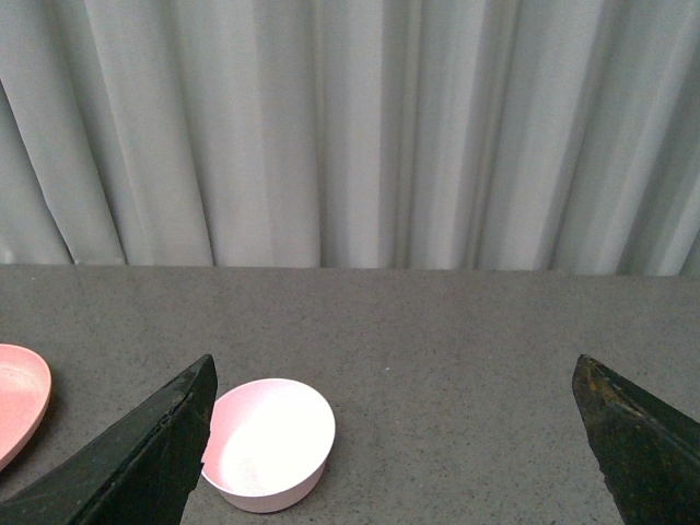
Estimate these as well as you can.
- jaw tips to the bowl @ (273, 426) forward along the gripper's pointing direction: 22.2 centimeters
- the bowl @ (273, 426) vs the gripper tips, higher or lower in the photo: lower
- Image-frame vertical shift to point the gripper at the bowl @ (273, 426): down
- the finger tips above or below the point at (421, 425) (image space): above
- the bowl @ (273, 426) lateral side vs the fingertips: left
